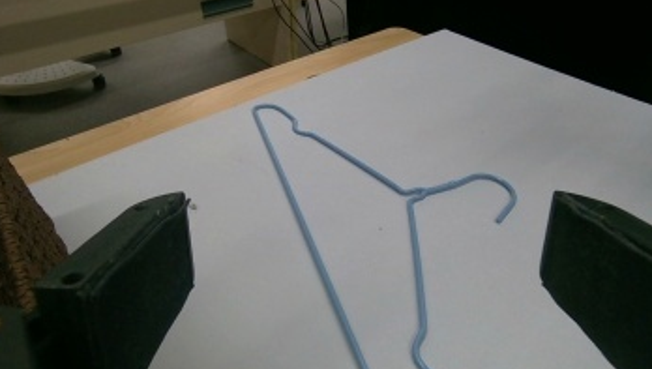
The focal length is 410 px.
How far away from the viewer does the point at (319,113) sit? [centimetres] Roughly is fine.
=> roughly 48 centimetres
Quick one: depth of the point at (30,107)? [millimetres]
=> roughly 1577 millimetres
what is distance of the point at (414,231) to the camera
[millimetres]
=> roughly 337 millimetres
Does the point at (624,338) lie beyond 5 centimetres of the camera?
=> yep
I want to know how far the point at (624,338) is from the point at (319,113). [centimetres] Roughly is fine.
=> roughly 42 centimetres
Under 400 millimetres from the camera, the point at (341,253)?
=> yep
